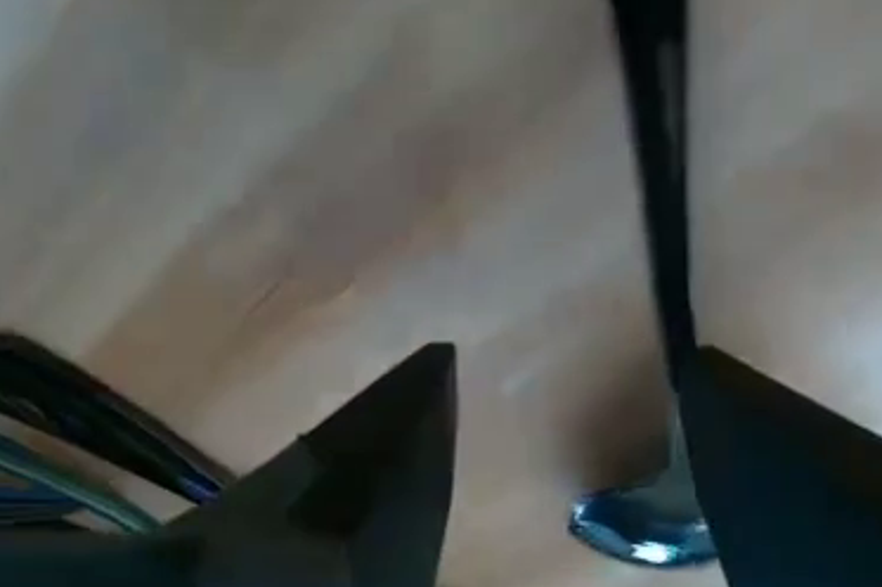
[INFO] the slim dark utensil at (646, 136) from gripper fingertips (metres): 0.035
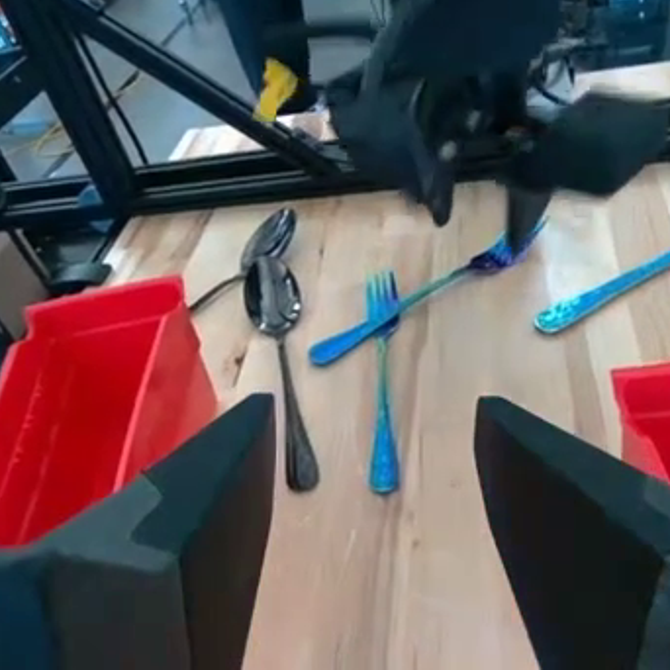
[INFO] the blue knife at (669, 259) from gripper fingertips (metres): 0.399
